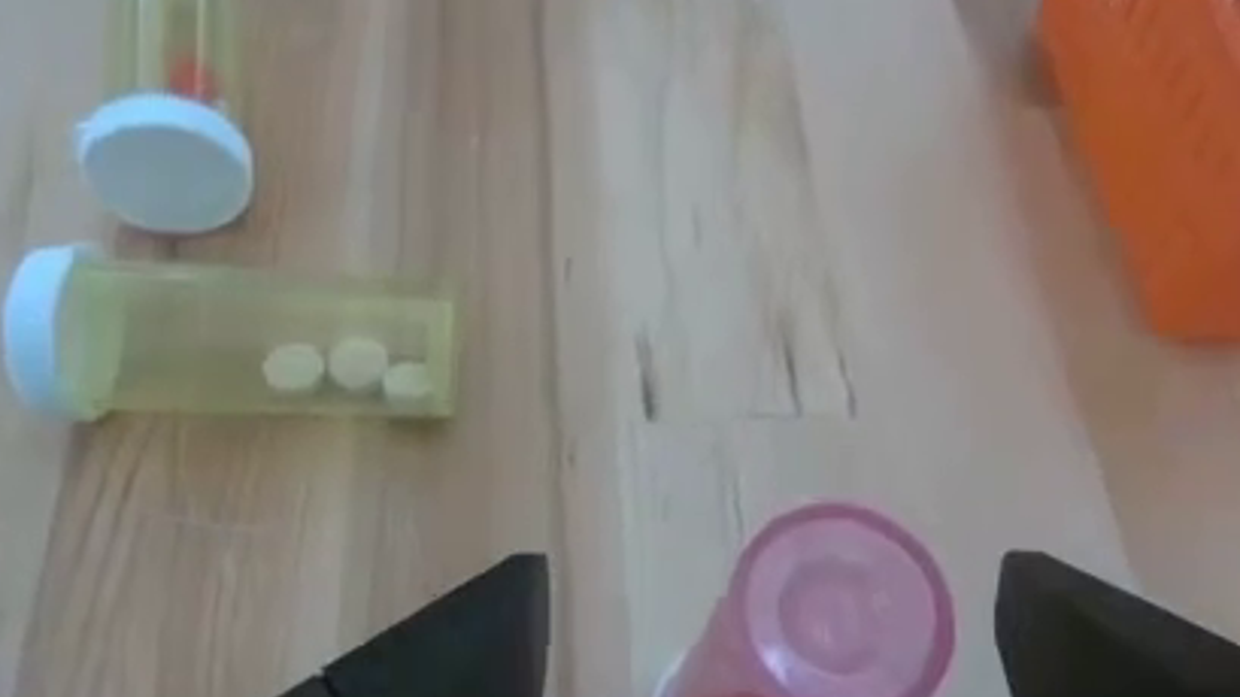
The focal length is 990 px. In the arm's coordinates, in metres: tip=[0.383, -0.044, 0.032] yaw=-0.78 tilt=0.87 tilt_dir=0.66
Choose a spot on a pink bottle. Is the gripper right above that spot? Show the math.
Pink bottle: at (817, 662)
Spot straight below the gripper: (777, 586)
Offset right in the image ≈ 0.000 m
Offset up in the image ≈ -0.013 m
Image right, in the arm's axes = (cos(yaw), sin(yaw)) = (cos(-0.78), sin(-0.78)) = (0.711, -0.703)
Image up, in the arm's axes = (-sin(yaw), cos(yaw)) = (0.703, 0.711)
Move = offset right × image right + offset up × image up = 0.000 × (0.711, -0.703) + (-0.013) × (0.703, 0.711) = (-0.009, -0.009) m
New position = tip + move = (0.383, -0.044) + (-0.009, -0.009) = (0.374, -0.053) m
Length of the move = √((-0.009)² + (-0.009)²) = 0.013 m
Lined up (within 0.02 m)? 0.013 < 0.02, so yes
